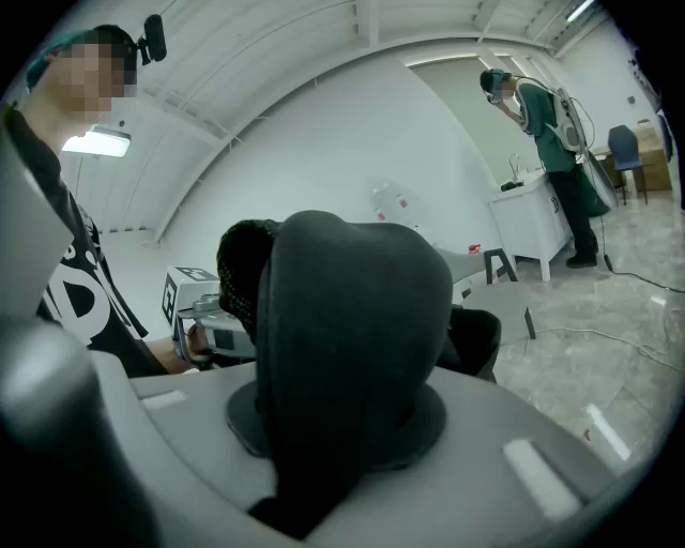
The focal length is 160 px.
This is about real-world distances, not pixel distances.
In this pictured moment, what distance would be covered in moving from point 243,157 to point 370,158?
1617 mm

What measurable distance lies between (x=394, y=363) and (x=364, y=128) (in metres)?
1.977

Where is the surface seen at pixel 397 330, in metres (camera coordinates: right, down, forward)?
(0.023, 0.024, 0.062)

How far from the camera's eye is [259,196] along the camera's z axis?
1697 mm

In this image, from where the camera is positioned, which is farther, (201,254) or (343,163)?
(201,254)

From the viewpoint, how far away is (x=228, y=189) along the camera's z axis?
1772 millimetres

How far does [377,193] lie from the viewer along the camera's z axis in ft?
4.747

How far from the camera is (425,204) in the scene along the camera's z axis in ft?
4.576

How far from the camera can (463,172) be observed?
126.1 cm

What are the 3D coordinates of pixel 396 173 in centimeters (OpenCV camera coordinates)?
(53.8, -93.3, 138.0)

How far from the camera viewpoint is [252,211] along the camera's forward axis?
1.745 meters

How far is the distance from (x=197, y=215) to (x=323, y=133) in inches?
84.76

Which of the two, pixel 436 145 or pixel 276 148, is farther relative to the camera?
pixel 276 148

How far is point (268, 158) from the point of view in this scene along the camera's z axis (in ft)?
5.256

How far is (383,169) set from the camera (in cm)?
139.1

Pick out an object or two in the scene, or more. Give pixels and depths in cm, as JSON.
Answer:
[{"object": "bag", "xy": [347, 343], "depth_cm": 6.0}]

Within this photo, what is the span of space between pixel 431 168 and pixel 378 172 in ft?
1.767

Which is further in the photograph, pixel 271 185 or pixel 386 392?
pixel 271 185
